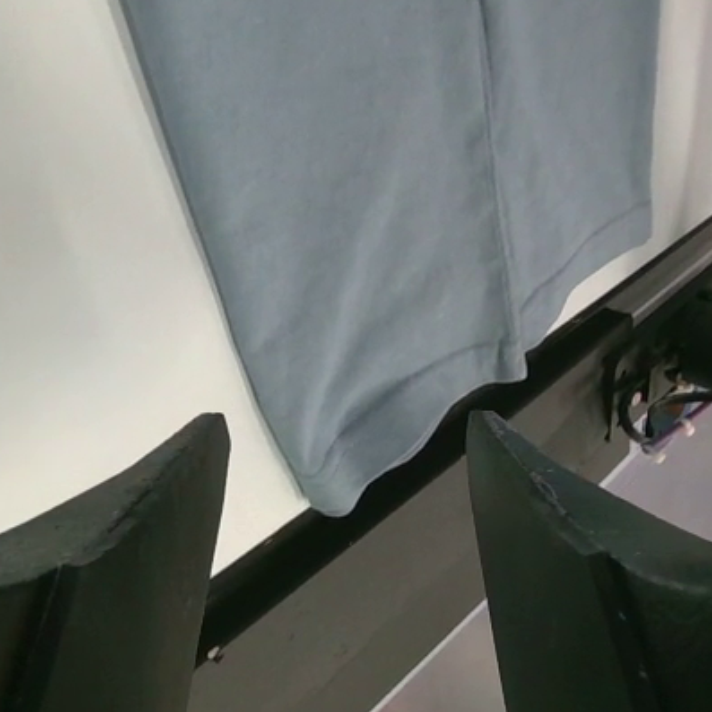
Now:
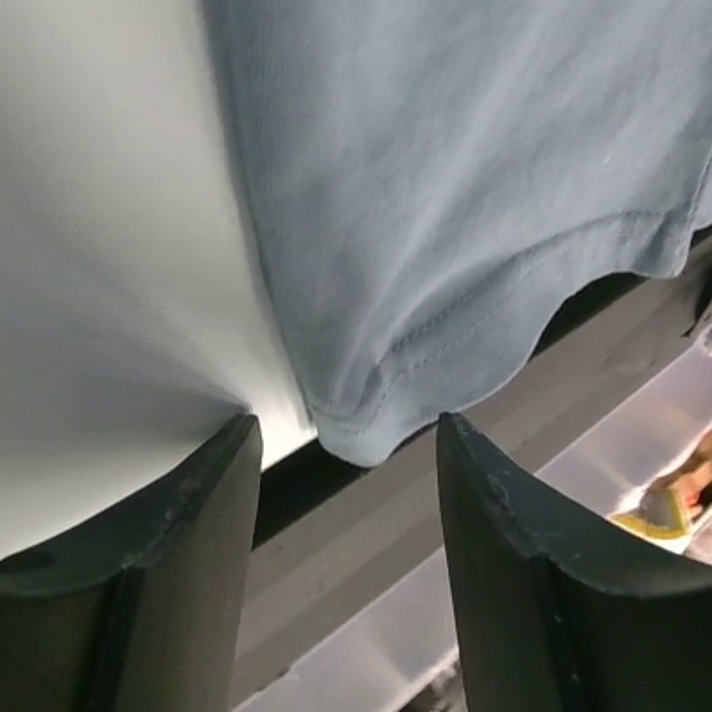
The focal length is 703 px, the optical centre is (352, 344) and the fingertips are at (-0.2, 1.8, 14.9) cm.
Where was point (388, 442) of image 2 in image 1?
[349, 494]
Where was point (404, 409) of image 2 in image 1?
[353, 473]
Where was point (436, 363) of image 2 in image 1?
[366, 442]
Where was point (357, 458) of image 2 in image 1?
[332, 507]
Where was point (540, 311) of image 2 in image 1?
[433, 409]
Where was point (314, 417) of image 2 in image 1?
[301, 484]
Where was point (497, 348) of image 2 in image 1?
[403, 430]
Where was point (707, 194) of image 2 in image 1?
[526, 326]
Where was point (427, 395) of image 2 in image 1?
[364, 463]
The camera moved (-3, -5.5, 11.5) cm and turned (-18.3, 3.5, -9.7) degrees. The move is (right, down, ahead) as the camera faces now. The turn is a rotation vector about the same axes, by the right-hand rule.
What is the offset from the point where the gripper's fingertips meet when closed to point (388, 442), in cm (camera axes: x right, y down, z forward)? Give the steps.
Same point in image 1: (349, 494)
Lens distortion: small
With the camera's turn undone = (349, 494) rotated by (18.3, -3.5, 9.7) degrees = (300, 262)
Parallax in y = 262 - 442 = -180 px
Pixels from centre = 262 - 344 = -82 px
Depth = (focal length * move down - pixels from centre * move ahead) / parallax = (703 * (-5.5) - (-82) * 11.5) / (-180) = (-3866.5 - (-943)) / (-180) = -2923.5 / (-180) = 16.2 cm
Right of the camera = (x - centre x) * depth / focal length = (388 - 352) * 16.2 / 703 = 0.8 cm
Down from the camera = (y - centre y) * depth / focal length = (442 - 344) * 16.2 / 703 = 2.3 cm
Offset = (right, down, depth) - fingertips = (0.8, 2.3, 16.2) - (-0.2, 1.8, 14.9) = (1.0, 0.5, 1.3) cm
If I closed now, would that point be between the fingertips? maybe
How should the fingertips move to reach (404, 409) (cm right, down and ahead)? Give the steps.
Same point in image 1: (353, 473)
Lens distortion: small
With the camera's turn undone = (353, 473) rotated by (18.3, -3.5, 9.7) degrees = (307, 242)
Parallax in y = 242 - 409 = -167 px
Pixels from centre = 242 - 344 = -102 px
Depth = (focal length * move down - pixels from centre * move ahead) / parallax = (703 * (-5.5) - (-102) * 11.5) / (-167) = (-3866.5 - (-1173)) / (-167) = -2693.5 / (-167) = 16.1 cm
Right of the camera = (x - centre x) * depth / focal length = (404 - 352) * 16.1 / 703 = 1.2 cm
Down from the camera = (y - centre y) * depth / focal length = (409 - 344) * 16.1 / 703 = 1.5 cm
Offset = (right, down, depth) - fingertips = (1.2, 1.5, 16.1) - (-0.2, 1.8, 14.9) = (1.4, -0.3, 1.2) cm
If I closed now, would that point be between the fingertips? maybe
